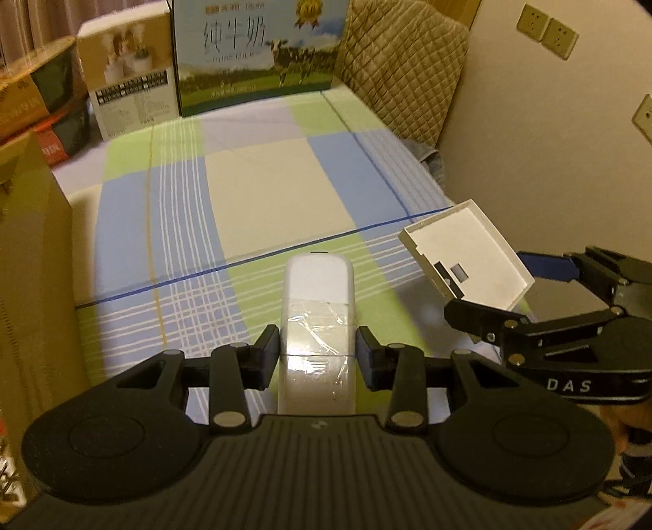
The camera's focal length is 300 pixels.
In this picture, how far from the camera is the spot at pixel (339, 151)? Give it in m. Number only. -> 0.405
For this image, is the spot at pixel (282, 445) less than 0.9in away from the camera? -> No.
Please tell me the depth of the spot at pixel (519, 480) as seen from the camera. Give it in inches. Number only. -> 1.4
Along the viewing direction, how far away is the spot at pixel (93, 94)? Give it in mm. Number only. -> 288
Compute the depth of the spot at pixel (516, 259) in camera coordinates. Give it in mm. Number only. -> 205
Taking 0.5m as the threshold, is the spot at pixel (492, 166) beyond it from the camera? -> Yes.
